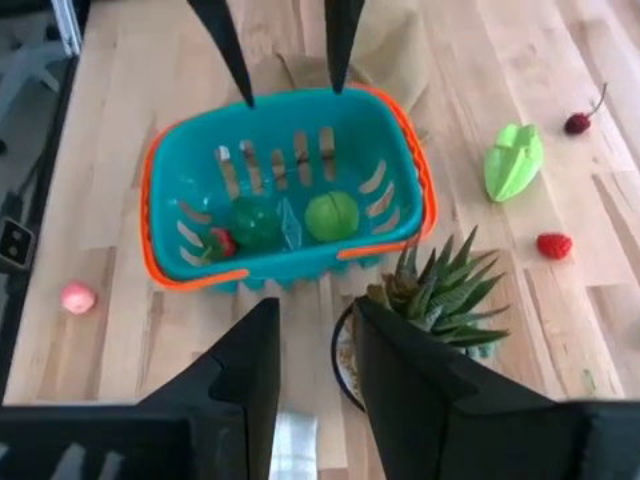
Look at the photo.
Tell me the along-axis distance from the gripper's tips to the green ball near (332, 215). Around 28 centimetres to go.
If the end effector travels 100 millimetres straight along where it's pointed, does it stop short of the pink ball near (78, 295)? yes
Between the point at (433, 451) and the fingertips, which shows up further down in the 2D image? In the 2D image, the point at (433, 451) appears further down.
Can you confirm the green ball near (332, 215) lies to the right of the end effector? yes
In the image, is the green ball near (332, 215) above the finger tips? Yes.
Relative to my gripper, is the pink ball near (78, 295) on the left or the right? The pink ball near (78, 295)? left.
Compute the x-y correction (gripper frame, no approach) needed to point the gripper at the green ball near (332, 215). Shift 4 centimetres to the right and 6 centimetres down.
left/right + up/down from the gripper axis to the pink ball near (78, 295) The sideways and vertical offset from the gripper's axis to the pink ball near (78, 295) is 20 centimetres to the left and 14 centimetres down.
